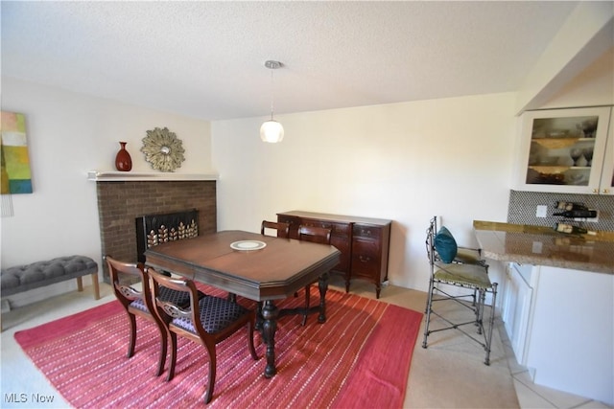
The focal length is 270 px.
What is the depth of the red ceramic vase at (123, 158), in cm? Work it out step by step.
Edges: (123, 141), (123, 171)
Physical span ~ 39.3 cm
Apparent span = 171 - 141 = 30 px
Depth = focal length * physical span / apparent span = 270 * 39.3 / 30 = 353.7 cm
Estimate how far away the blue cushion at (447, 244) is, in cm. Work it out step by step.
Edges: (438, 231), (453, 261)
Physical span ~ 29.4 cm
Apparent span = sqrt((453 - 438)**2 + (261 - 231)**2) = 34 px
Depth = focal length * physical span / apparent span = 270 * 29.4 / 34 = 233.5 cm
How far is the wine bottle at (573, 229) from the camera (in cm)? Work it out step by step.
Edges: (554, 227), (597, 233)
Physical span ~ 38.9 cm
Apparent span = sqrt((597 - 554)**2 + (233 - 227)**2) = 43 px
Depth = focal length * physical span / apparent span = 270 * 38.9 / 43 = 244.3 cm
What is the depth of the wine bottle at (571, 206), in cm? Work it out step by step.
Edges: (554, 207), (588, 208)
Physical span ~ 32.4 cm
Apparent span = sqrt((588 - 554)**2 + (208 - 207)**2) = 34 px
Depth = focal length * physical span / apparent span = 270 * 32.4 / 34 = 257.3 cm
